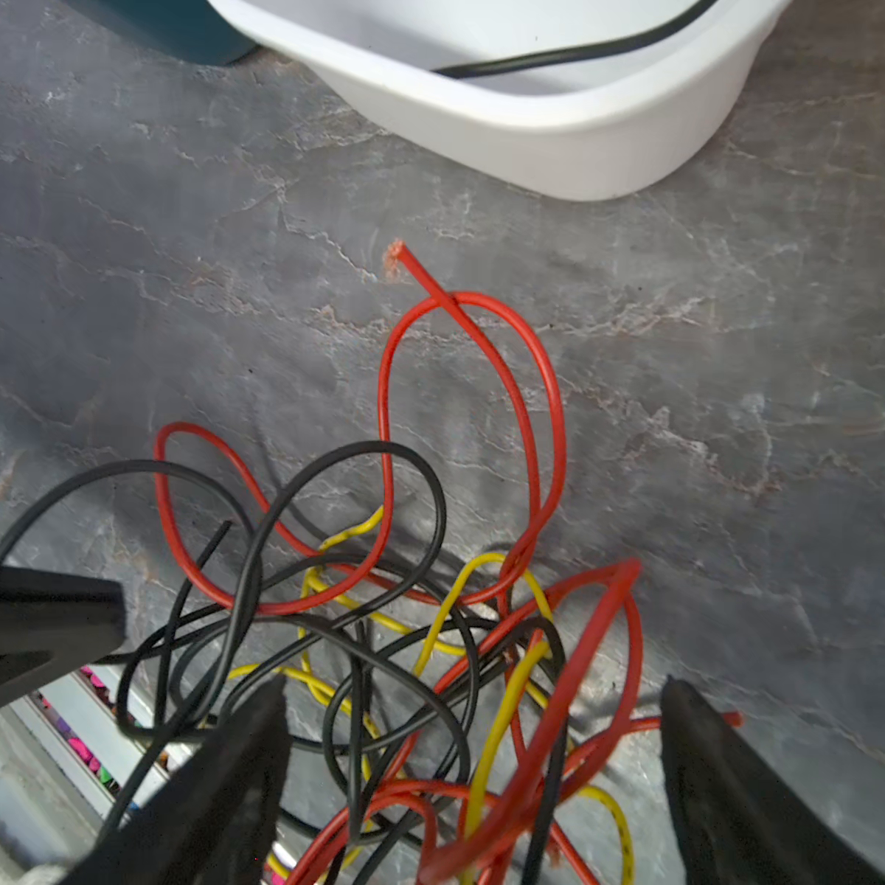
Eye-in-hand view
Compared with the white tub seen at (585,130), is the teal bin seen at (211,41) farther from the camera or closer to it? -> Farther.
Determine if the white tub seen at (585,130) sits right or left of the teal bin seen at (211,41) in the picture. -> Right.
